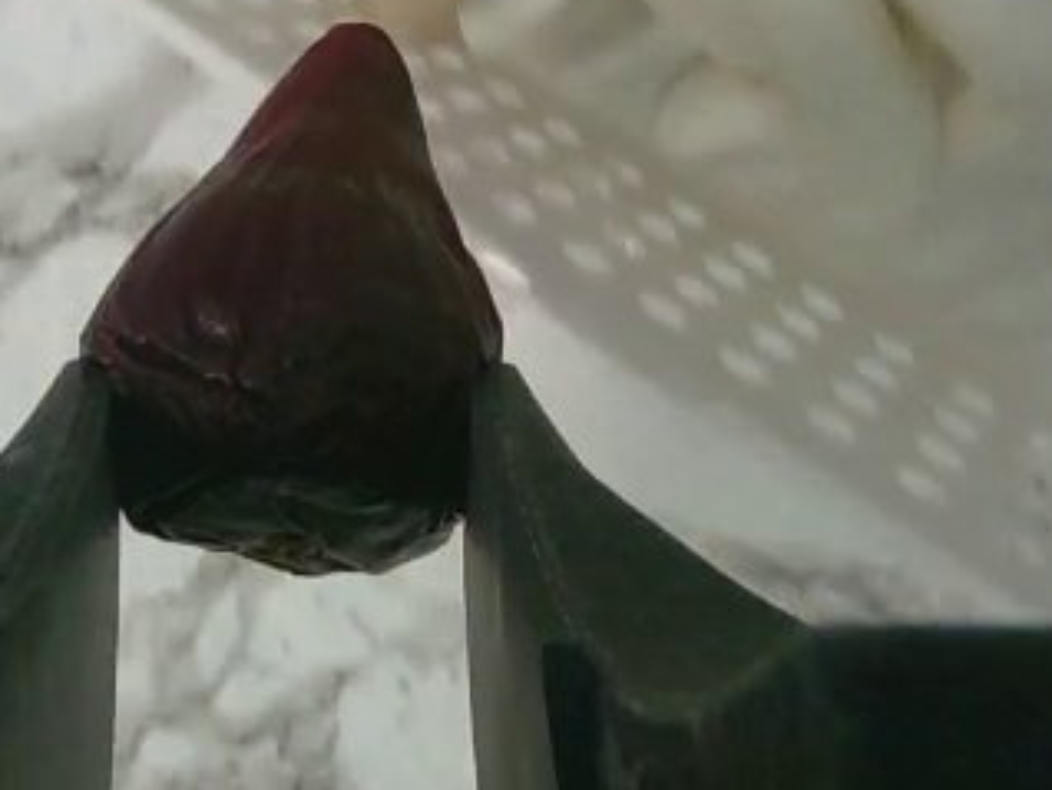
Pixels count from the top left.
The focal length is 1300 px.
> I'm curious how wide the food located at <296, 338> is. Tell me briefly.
Around 4cm across.
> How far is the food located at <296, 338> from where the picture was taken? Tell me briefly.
The food located at <296, 338> sits about 13cm away.
